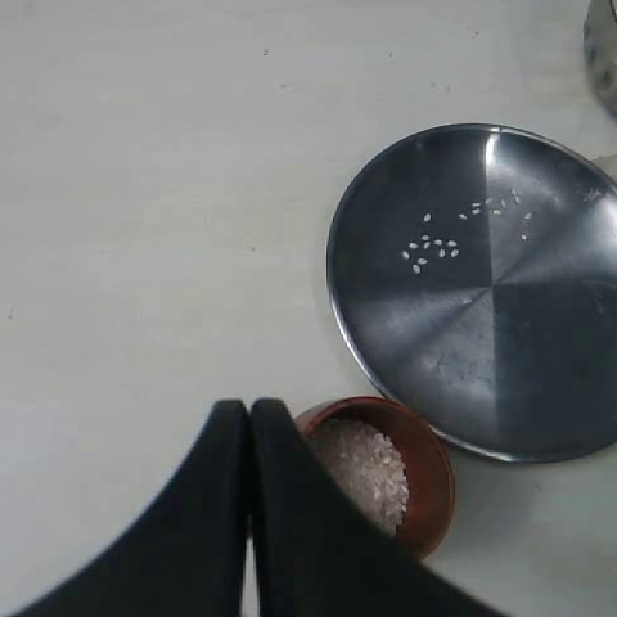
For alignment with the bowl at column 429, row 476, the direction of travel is right.
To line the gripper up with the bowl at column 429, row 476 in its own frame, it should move 3 in to the right and 4 in down.
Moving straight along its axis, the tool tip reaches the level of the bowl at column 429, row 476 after 5 in.
